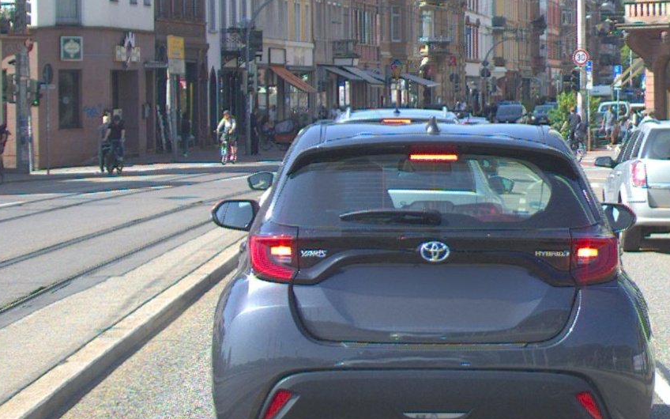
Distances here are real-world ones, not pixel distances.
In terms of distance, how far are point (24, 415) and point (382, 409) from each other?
9.68 ft

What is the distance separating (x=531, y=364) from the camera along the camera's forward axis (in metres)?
10.3

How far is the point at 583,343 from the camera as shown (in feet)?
33.8

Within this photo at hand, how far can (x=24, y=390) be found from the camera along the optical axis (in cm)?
1398

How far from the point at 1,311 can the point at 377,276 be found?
9.77 meters

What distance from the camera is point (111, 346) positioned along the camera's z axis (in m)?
16.5

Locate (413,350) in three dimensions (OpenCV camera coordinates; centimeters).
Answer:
(30, 54, 1039)

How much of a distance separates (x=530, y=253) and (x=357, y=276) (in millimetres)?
687

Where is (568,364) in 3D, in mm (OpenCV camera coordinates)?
(891, 586, 10319)

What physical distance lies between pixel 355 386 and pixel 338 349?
16 cm

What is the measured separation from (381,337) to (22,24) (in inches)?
2746

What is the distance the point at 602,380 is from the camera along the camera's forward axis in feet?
33.8

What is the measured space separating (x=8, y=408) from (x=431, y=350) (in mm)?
3351

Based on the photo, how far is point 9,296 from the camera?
21.9 metres

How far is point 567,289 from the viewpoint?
1040cm

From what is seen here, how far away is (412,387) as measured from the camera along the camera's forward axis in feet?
33.9

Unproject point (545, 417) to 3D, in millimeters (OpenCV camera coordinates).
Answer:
(799, 784, 10282)

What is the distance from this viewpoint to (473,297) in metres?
10.4
